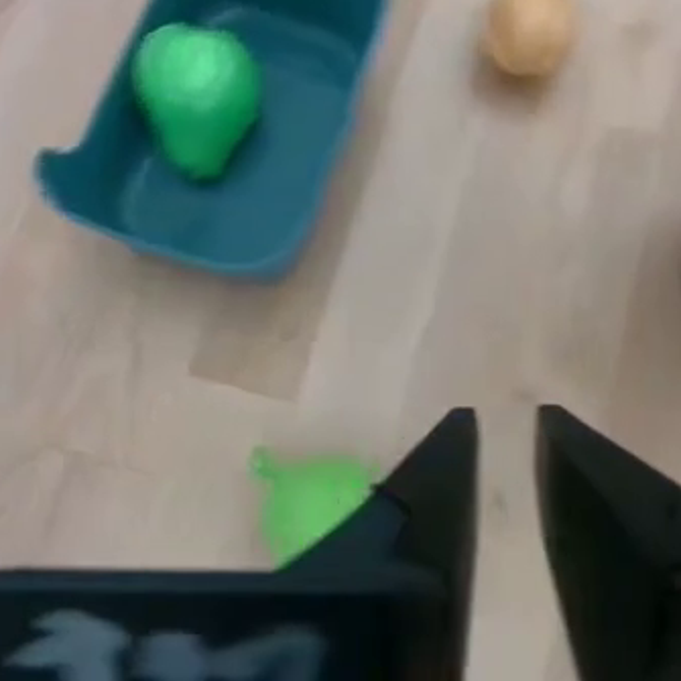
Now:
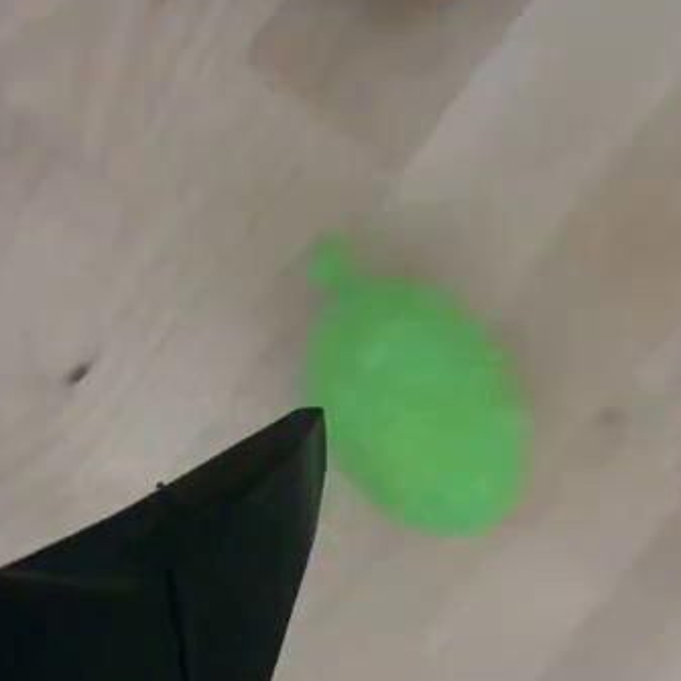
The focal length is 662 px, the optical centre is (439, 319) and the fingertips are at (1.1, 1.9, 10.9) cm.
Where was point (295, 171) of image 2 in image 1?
[235, 422]
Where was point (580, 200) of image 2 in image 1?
[409, 372]
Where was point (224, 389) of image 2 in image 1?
[214, 553]
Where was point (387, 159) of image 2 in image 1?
[285, 396]
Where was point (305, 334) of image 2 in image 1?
[258, 508]
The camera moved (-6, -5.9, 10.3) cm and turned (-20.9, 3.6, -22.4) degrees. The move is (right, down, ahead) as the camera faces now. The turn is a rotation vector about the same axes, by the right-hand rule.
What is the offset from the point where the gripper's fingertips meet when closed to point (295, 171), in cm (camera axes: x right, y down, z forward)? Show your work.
Match in image 1: (235, 422)
Lens distortion: small
Without the rotation = (235, 422) rotated by (20.9, -3.6, 22.4) degrees = (205, 83)
Parallax in x = 205 - 295 = -90 px
Pixels from centre = 205 - 439 = -234 px
Depth = (focal length * move right - pixels from centre * move ahead) / parallax = (662 * (-6) - (-234) * 10.3) / (-90) = (-3972 - (-2410.2)) / (-90) = -1561.8 / (-90) = 17.4 cm
Right of the camera = (x - centre x) * depth / focal length = (295 - 439) * 17.4 / 662 = -3.8 cm
Down from the camera = (y - centre y) * depth / focal length = (171 - 319) * 17.4 / 662 = -3.9 cm
Offset = (right, down, depth) - fingertips = (-3.8, -3.9, 17.4) - (1.1, 1.9, 10.9) = (-4.9, -5.8, 6.5) cm
Would the fingertips close on that exact spot? no
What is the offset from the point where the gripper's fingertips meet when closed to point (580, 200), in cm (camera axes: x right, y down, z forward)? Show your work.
Match in image 1: (409, 372)
Lens distortion: small
Without the rotation = (409, 372) rotated by (20.9, -3.6, 22.4) degrees = (395, 106)
Parallax in x = 395 - 580 = -185 px
Pixels from centre = 395 - 439 = -44 px
Depth = (focal length * move right - pixels from centre * move ahead) / parallax = (662 * (-6) - (-44) * 10.3) / (-185) = (-3972 - (-453.2)) / (-185) = -3518.8 / (-185) = 19.0 cm
Right of the camera = (x - centre x) * depth / focal length = (580 - 439) * 19.0 / 662 = 4.0 cm
Down from the camera = (y - centre y) * depth / focal length = (200 - 319) * 19.0 / 662 = -3.4 cm
Offset = (right, down, depth) - fingertips = (4.0, -3.4, 19.0) - (1.1, 1.9, 10.9) = (2.9, -5.3, 8.1) cm
Would the fingertips close on that exact spot? no
